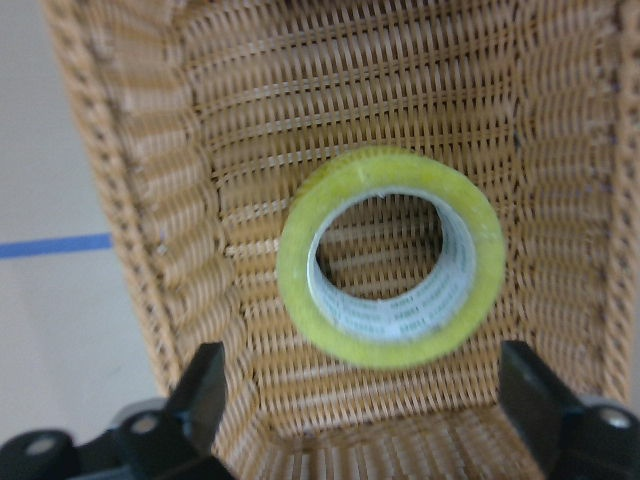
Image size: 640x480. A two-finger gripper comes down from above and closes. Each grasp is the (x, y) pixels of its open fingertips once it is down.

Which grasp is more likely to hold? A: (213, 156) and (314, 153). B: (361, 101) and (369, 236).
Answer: B

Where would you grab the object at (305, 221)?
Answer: [[407, 231], [422, 113]]

